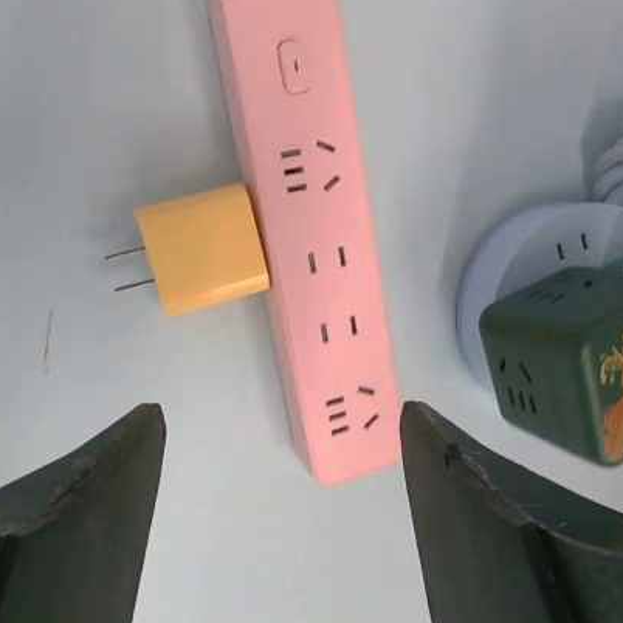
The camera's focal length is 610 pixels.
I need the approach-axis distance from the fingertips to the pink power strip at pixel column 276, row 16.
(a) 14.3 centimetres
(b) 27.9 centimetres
(a) 14.3 centimetres
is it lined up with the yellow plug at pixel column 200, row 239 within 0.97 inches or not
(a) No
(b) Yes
(a) No
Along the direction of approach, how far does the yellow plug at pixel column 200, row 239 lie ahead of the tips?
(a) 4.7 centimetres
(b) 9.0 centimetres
(b) 9.0 centimetres
